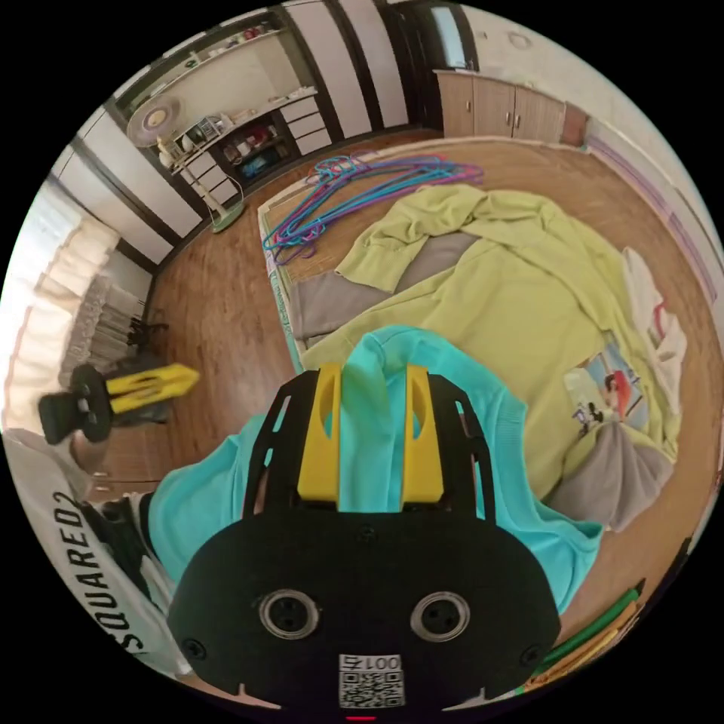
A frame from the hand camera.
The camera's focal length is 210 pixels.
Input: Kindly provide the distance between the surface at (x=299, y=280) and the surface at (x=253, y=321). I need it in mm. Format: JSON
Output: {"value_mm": 1023}
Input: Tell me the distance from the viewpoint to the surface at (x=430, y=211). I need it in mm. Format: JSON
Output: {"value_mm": 300}
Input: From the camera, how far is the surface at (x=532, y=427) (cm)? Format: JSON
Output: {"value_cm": 18.9}
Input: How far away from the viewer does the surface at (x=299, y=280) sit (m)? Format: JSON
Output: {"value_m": 0.344}
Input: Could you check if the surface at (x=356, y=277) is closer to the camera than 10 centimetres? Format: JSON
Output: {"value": false}
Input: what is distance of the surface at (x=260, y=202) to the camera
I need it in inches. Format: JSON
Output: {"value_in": 64.9}
